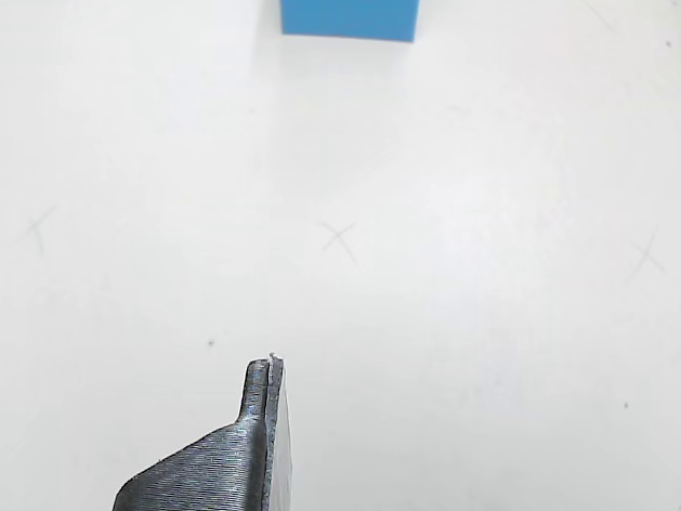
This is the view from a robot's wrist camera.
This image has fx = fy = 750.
Tell me how far into the scene the cube at <349, 15> sits, measured from the camera.
0.265 m

camera to the spot at pixel <516, 458> distance pls
0.214 m

Compared with the spot at pixel <317, 88>, is the spot at pixel <542, 487> farther from the camera?
No

distance camera the spot at pixel <663, 157>
0.255 m

I need to know: is the spot at pixel <600, 419> over 0.11 m from the camera?
Yes

How far back from the lens is the spot at pixel <487, 348>?
0.227 m

